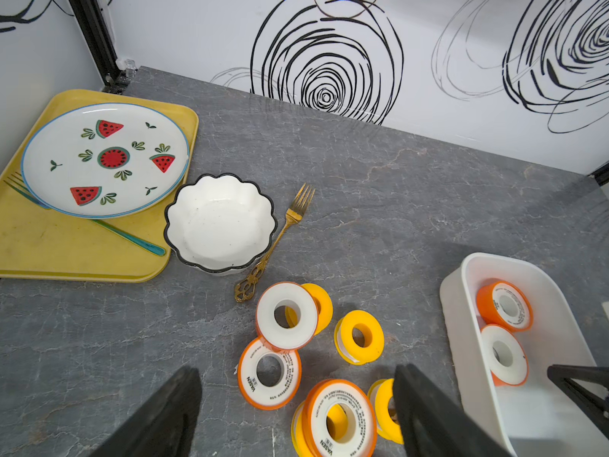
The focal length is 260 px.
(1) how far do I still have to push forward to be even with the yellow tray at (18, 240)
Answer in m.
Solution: 0.208
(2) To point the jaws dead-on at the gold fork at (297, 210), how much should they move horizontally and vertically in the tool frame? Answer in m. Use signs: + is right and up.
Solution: [+0.002, -0.071]
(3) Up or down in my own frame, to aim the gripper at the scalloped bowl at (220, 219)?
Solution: down
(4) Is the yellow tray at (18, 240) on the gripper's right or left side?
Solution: left
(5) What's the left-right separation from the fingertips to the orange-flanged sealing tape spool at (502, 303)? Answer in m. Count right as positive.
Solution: +0.311
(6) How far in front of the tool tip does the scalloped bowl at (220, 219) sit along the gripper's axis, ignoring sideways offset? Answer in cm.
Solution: 27.3
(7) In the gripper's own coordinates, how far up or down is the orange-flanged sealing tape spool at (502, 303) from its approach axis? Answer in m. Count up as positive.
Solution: -0.177
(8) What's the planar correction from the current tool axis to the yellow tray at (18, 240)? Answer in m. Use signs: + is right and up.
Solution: [-0.336, -0.061]
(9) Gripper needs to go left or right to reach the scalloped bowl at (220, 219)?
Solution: left
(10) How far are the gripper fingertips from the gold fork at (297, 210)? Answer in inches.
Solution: 12.9
